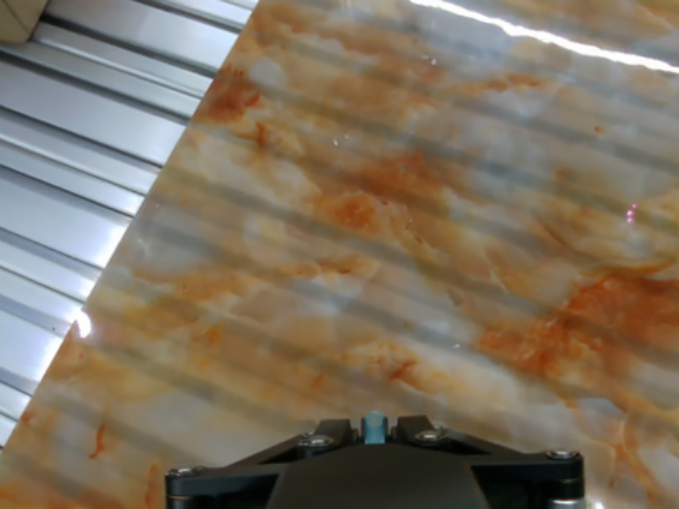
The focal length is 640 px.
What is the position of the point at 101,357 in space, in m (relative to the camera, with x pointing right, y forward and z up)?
(-0.147, 0.407, -0.064)

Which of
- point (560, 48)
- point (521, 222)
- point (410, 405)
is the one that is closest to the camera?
point (410, 405)

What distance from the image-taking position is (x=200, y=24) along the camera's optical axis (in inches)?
18.85

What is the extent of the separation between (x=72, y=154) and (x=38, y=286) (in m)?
0.094

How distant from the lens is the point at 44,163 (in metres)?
0.458

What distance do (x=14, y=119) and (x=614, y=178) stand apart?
1.361 feet

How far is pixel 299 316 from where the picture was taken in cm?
39.9

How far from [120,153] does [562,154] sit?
11.74 inches

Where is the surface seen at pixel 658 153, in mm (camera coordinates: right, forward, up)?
(206, 403, 65)

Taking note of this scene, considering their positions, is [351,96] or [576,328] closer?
[576,328]

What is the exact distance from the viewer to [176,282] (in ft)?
1.365

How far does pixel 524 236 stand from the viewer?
0.397 meters

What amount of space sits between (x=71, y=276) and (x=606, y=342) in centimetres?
33.8

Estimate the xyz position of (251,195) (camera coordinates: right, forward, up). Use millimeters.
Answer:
(-58, 429, 39)

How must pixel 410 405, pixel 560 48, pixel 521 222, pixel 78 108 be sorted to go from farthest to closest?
pixel 78 108
pixel 560 48
pixel 521 222
pixel 410 405

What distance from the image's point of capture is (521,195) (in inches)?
15.98

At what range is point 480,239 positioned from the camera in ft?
1.312

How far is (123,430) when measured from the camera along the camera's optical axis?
390 millimetres

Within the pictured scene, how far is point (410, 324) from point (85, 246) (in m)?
0.220

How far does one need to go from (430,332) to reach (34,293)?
25.6cm

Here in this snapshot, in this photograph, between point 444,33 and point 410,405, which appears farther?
point 444,33

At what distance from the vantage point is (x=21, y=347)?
1.365 feet
